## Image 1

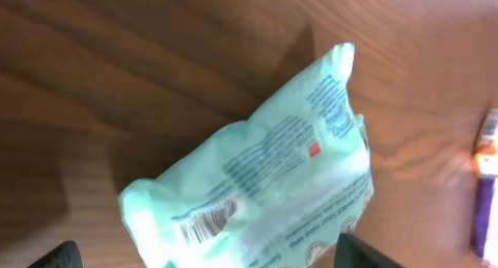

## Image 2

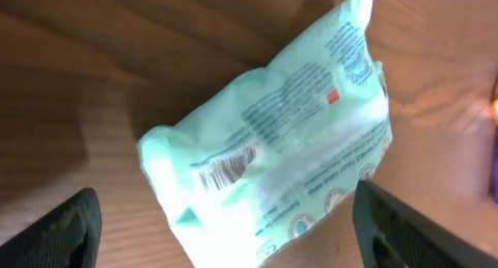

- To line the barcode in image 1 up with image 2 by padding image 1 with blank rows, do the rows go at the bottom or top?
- Bottom.
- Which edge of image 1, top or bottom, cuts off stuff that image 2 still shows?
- Bottom.
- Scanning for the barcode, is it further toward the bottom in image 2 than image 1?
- No.
